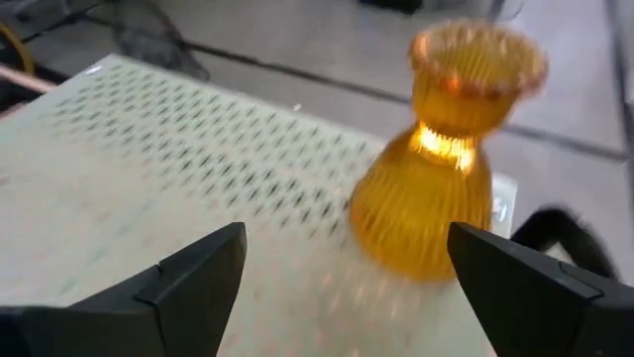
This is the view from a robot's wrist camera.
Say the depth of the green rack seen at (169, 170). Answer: From the lens, the green rack seen at (169, 170) is about 187 mm away.
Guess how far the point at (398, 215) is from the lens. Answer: The camera is separated from the point at (398, 215) by 138 mm.
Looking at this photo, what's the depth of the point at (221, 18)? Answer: The point at (221, 18) is at a depth of 2383 mm.
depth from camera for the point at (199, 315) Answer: The range from the camera to the point at (199, 315) is 74 mm.
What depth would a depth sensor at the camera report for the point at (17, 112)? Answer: The estimated depth of the point at (17, 112) from the camera is 222 mm.
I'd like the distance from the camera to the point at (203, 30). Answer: From the viewpoint of this photo, the point at (203, 30) is 2272 mm away.
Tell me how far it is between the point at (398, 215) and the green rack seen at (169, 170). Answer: The distance separating the point at (398, 215) and the green rack seen at (169, 170) is roughly 134 mm.
